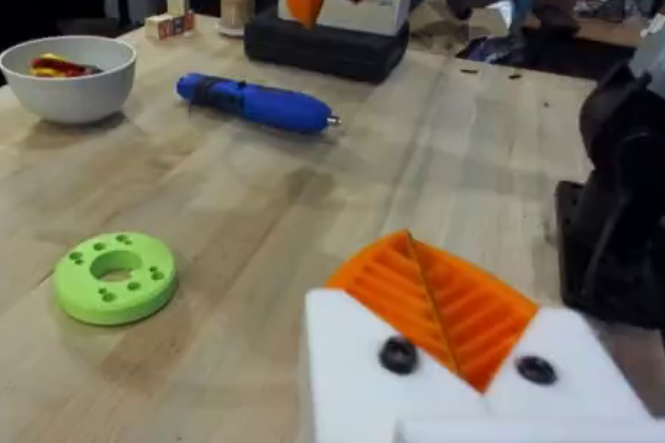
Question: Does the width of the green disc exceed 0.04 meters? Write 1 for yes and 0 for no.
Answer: 1

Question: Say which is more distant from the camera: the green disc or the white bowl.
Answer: the white bowl

